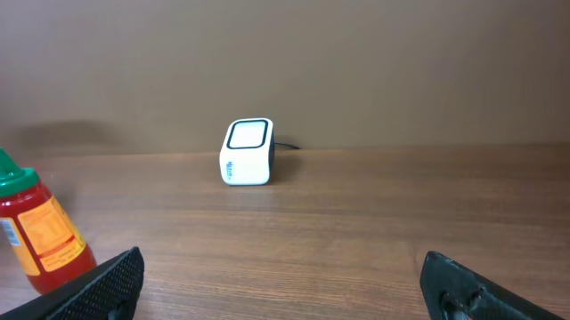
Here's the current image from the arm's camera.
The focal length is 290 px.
**Leaving out the nearer of the red bottle at (40, 236) and the scanner to the camera, is the red bottle at (40, 236) the one left?**
no

**If the scanner and the red bottle at (40, 236) swapped places, which one would move rightward in the picture, the scanner or the red bottle at (40, 236)?**
the red bottle

**Suppose the image is a map with north at the top. Is the scanner north of the red bottle at (40, 236)?**
yes

**If every pixel's y is replaced by the image height minus y, which side of the scanner does the red bottle at (40, 236) land on, left or right?**
left

**If rows were numbered upward starting from the bottom edge, which of the scanner or the red bottle at (40, 236) would be in a lower-numbered row?**
the red bottle

